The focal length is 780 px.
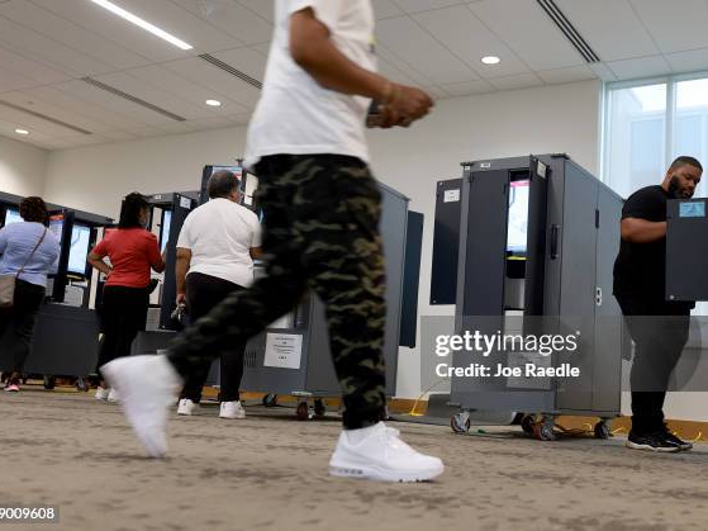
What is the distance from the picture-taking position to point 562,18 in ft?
20.1

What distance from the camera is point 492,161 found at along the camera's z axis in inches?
172

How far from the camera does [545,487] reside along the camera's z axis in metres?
1.85

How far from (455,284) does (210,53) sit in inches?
146

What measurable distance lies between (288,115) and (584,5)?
4956 mm

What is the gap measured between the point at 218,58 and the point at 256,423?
4747 mm

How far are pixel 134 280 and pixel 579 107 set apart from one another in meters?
4.58

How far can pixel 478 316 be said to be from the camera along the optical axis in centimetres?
420

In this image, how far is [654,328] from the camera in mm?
3611

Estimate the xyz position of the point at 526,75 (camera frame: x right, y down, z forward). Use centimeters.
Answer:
(162, -179, 733)

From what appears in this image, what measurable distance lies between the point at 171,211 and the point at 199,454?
13.7ft

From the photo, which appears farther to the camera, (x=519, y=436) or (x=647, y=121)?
(x=647, y=121)

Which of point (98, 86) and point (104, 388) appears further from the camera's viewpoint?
point (98, 86)

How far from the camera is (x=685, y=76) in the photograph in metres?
7.00

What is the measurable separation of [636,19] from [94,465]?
18.8ft

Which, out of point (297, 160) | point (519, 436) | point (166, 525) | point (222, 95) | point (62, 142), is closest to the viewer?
point (166, 525)

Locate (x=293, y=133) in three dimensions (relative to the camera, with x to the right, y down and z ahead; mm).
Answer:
(-125, -270, 1595)

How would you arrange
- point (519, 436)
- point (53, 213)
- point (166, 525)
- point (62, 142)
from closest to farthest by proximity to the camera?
point (166, 525), point (519, 436), point (53, 213), point (62, 142)

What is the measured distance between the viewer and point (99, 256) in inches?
192

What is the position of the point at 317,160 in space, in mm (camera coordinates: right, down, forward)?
(-74, -213, 1575)

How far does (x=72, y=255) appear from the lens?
22.0 ft

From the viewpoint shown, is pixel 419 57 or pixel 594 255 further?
pixel 419 57

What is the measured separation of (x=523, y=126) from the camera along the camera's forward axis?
24.8ft
